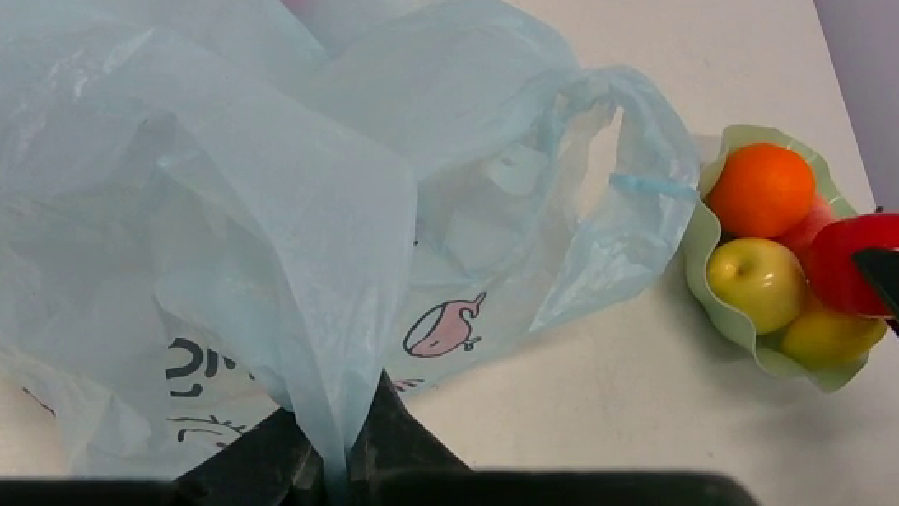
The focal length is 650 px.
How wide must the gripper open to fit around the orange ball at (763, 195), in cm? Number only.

7.0

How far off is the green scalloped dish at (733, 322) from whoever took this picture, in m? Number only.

0.488

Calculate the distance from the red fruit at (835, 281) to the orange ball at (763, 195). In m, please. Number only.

0.081

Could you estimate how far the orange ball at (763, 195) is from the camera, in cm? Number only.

48.8

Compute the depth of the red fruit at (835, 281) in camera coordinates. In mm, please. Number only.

453

